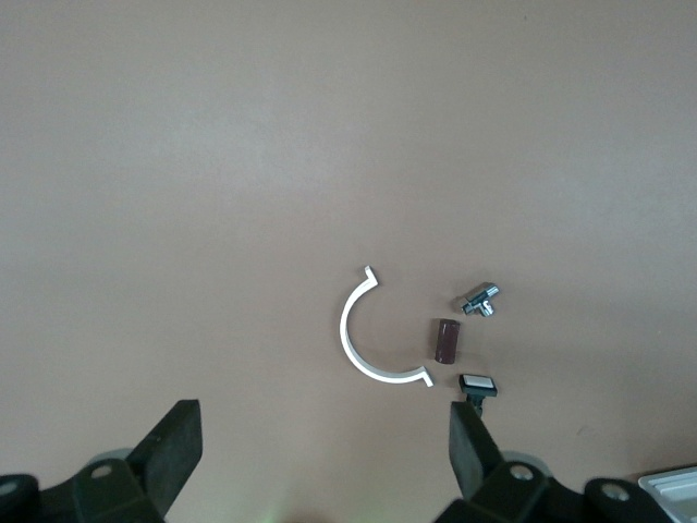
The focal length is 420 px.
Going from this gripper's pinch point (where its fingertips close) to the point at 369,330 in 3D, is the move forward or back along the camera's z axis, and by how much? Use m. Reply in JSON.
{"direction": "forward", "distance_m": 0.478}

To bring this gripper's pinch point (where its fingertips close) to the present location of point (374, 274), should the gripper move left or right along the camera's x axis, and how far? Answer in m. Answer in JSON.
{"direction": "right", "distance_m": 0.043}

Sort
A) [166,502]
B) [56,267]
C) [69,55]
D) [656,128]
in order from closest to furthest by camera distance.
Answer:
1. [166,502]
2. [656,128]
3. [69,55]
4. [56,267]

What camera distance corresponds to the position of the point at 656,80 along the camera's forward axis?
568mm

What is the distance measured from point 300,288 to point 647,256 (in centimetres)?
50.7

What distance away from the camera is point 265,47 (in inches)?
23.46

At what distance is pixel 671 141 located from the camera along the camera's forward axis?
57.7cm

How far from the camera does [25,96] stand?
0.627 metres

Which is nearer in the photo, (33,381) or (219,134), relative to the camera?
(219,134)

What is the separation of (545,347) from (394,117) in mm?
404

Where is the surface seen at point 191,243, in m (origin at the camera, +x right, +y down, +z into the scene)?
(-0.245, -0.035, 0.643)

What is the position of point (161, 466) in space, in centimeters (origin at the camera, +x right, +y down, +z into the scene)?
(-5.5, 5.8, 12.1)

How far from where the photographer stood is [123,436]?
69.6 centimetres

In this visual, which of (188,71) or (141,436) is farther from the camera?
(141,436)

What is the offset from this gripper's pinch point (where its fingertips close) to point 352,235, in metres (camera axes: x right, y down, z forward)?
(0.011, -0.107, 0.461)

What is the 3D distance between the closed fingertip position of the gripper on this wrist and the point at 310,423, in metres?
0.542

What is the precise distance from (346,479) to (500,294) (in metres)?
0.384

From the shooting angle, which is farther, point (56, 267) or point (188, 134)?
point (56, 267)

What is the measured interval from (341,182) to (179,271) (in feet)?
0.936

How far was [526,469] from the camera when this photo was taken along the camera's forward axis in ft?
0.351

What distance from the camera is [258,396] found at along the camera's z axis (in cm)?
66.9

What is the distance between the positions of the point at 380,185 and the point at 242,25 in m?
0.299

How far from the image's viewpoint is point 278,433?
2.218ft

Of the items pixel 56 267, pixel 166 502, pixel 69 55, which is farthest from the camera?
pixel 56 267

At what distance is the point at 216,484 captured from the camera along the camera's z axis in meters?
0.696

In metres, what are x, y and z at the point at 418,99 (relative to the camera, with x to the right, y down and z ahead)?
(0.094, -0.234, 0.592)

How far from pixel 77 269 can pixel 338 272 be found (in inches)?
16.24
